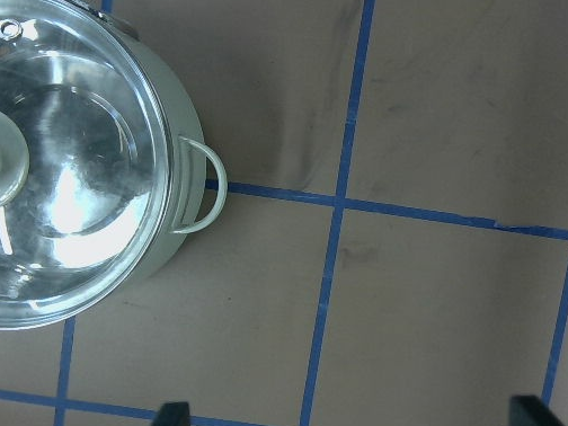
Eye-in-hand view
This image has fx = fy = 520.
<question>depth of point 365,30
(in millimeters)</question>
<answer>484</answer>
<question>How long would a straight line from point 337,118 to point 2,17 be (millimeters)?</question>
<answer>279</answer>
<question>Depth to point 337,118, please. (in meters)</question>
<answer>0.493</answer>
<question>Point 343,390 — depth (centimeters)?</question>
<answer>51.8</answer>
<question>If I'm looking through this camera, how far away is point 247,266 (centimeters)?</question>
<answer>51.1</answer>
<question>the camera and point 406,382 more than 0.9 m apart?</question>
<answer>no</answer>
